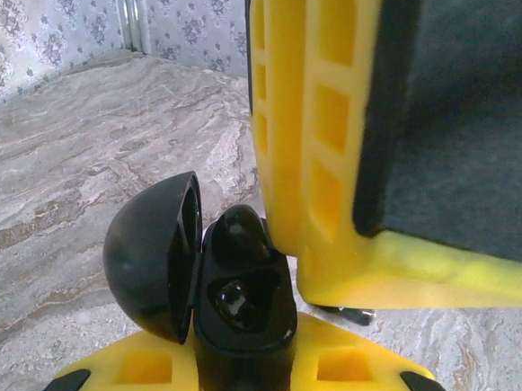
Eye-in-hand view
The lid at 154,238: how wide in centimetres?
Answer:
2 centimeters.
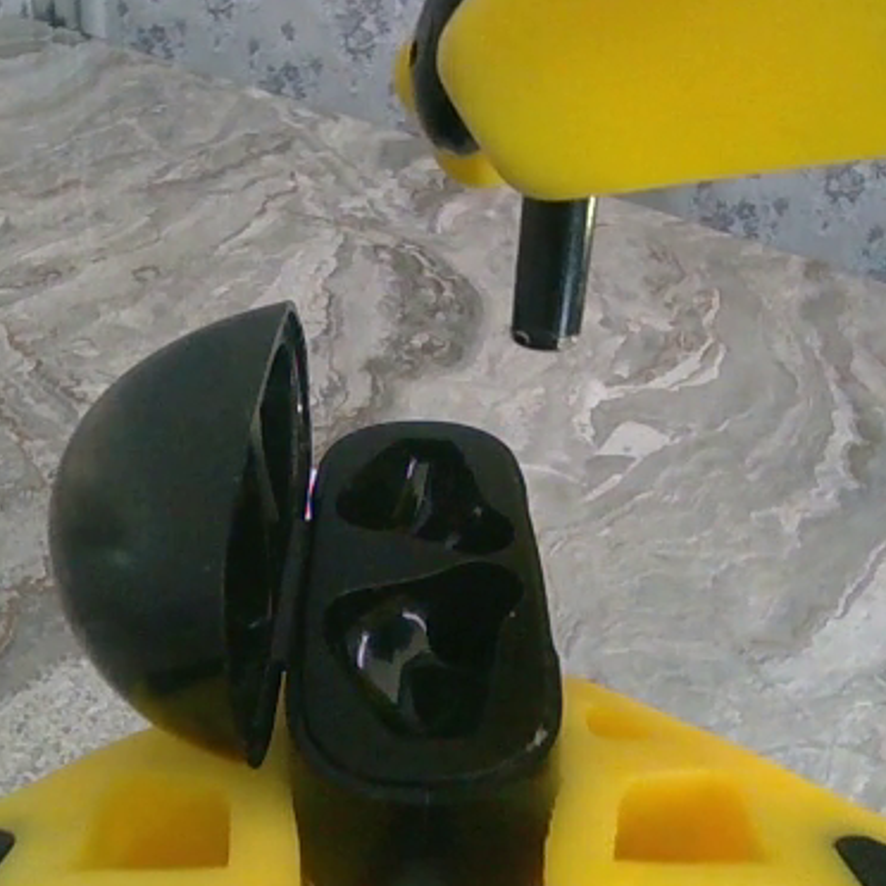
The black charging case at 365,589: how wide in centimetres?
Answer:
4 centimeters.
